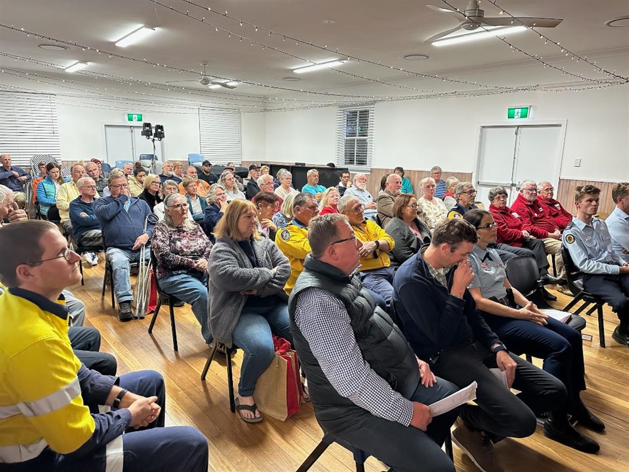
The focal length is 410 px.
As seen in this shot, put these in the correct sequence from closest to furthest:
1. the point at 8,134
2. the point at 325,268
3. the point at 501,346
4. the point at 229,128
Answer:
the point at 325,268
the point at 501,346
the point at 8,134
the point at 229,128

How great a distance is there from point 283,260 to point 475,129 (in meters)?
6.92

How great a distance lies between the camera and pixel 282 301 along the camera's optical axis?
8.68 ft

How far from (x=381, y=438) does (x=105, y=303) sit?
11.4 feet

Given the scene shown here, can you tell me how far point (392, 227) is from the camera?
11.5ft

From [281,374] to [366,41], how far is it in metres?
5.29

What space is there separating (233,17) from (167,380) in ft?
14.3

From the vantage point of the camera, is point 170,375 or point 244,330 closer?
point 244,330

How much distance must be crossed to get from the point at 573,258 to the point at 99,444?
11.2 ft

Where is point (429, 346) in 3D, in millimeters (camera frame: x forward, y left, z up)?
(1865, -527, -508)

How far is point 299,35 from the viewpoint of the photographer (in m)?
5.76

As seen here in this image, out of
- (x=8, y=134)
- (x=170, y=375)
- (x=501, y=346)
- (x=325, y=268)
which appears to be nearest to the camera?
(x=325, y=268)

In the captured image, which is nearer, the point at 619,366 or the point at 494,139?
the point at 619,366

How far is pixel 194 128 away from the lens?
12.0 metres

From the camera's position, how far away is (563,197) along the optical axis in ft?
23.6

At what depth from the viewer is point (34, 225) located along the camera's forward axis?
4.15 feet

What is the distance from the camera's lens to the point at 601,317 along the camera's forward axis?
10.4 ft

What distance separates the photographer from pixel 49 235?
126cm

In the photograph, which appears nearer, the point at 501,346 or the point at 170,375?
the point at 501,346

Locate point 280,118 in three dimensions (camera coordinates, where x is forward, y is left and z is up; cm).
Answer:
(1287, 109, 371)

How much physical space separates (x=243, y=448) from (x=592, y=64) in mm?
7354

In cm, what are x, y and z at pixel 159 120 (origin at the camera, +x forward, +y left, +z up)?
(1138, 432, 322)

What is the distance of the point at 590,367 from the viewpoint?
9.55 feet
